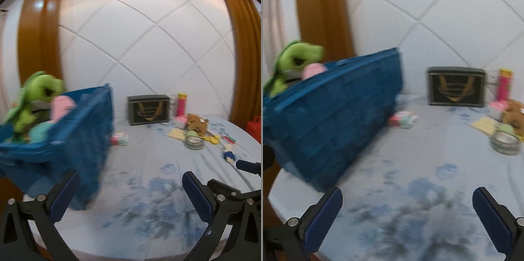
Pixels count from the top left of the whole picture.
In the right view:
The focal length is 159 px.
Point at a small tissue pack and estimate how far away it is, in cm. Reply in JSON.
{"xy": [403, 118], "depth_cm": 62.0}
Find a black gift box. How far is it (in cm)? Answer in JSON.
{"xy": [456, 86], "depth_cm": 68.5}
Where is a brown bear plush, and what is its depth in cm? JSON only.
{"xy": [518, 115], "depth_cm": 45.0}
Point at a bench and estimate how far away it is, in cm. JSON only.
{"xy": [436, 171], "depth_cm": 43.6}
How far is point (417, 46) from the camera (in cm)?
76.9
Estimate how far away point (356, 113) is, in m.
0.41
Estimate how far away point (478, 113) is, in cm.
67.2
